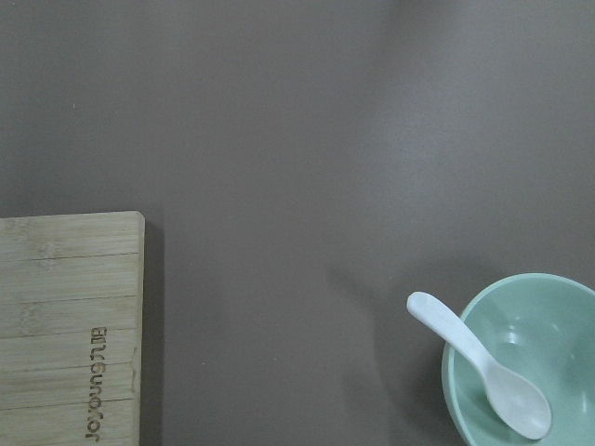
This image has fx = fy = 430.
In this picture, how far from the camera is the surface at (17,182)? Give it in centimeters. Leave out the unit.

33.7

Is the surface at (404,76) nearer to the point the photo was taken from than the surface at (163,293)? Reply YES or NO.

NO.

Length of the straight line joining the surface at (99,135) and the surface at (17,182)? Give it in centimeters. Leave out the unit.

7.2

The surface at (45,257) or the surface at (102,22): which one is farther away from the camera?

surface at (102,22)

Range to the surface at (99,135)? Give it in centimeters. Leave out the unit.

35.5

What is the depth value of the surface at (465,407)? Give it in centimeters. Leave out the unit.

28.2

